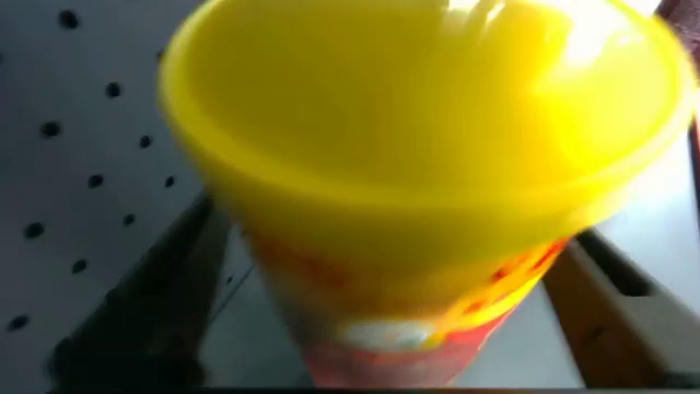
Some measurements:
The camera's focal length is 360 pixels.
> what depth is pixel (152, 103) at
Its depth is about 0.160 m.
> Which one's nearer, pixel (524, 329) or pixel (133, 45)?
Looks like pixel (133, 45).
> Seen from the camera, which is farther off, pixel (230, 364) or pixel (156, 25)?
It's pixel (230, 364).
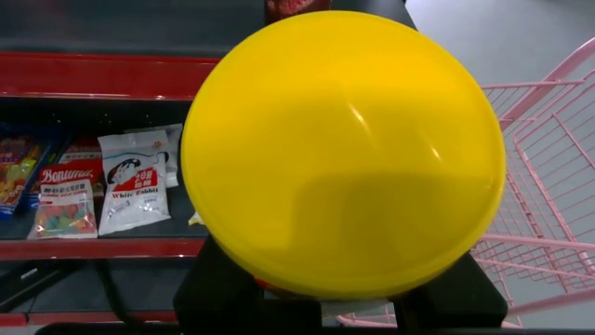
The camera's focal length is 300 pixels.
> what depth is pixel (117, 296) at
Its depth is about 0.891 m.
> Which one's nearer, pixel (192, 17) or pixel (76, 251)?
Looks like pixel (192, 17).
> Seen from the camera, which is farther off, pixel (89, 230) or pixel (175, 28)?
It's pixel (89, 230).
